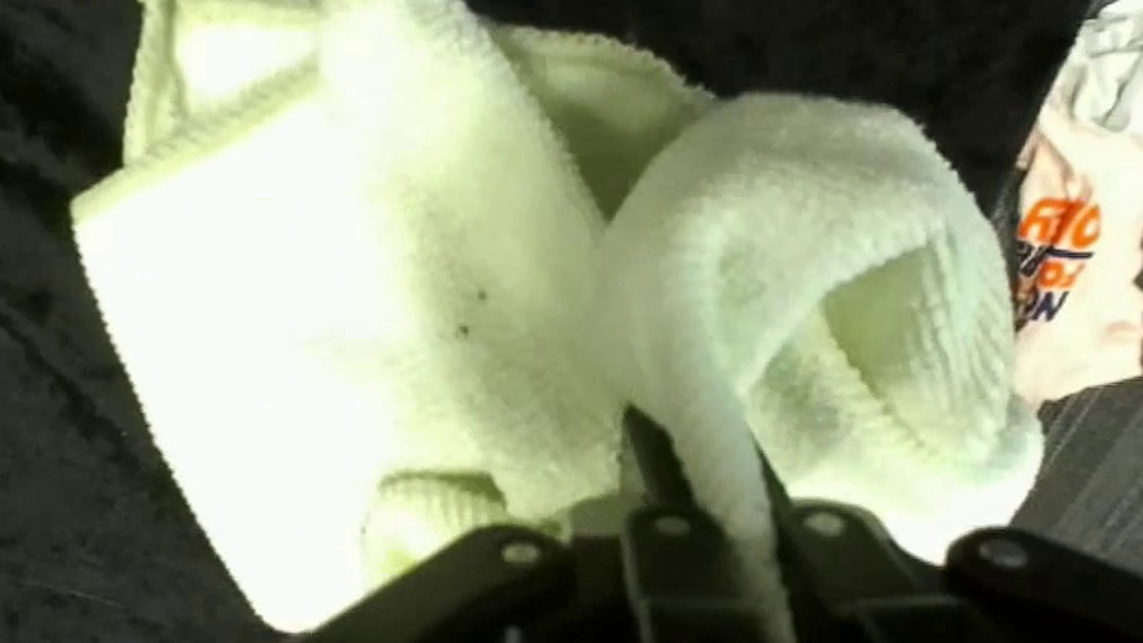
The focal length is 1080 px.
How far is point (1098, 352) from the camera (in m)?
1.310
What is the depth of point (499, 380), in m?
0.188
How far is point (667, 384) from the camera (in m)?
0.148
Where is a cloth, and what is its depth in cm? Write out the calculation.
Position in the image: (352, 255)
Endpoints: (101, 314), (978, 214)
Size in pixels = √((978 - 101)² + (314 - 214)²) = 883 px
True size ≈ 16.2 cm
Distance from the camera = focal length × true size / size in pixels = 1080 × 16.2 / 883 = 19.8 cm
